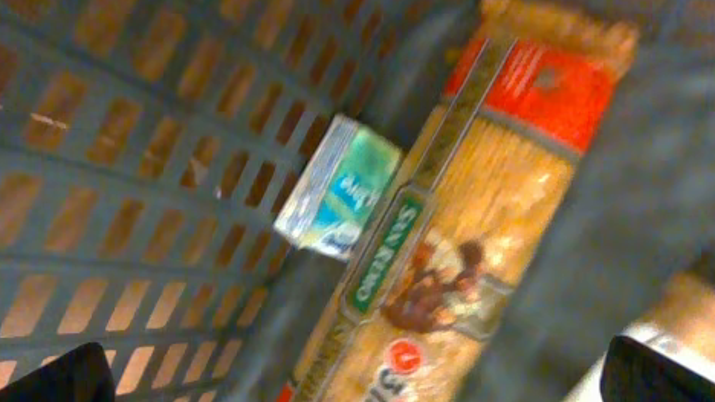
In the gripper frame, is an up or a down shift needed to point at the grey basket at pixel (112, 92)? up
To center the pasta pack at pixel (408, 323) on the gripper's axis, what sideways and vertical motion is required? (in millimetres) 26 mm right and 104 mm down
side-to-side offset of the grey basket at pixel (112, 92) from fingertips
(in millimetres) 89 mm left
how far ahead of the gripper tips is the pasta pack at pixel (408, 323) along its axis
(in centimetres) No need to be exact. 13 cm
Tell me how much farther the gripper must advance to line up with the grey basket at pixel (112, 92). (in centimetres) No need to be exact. 11 cm
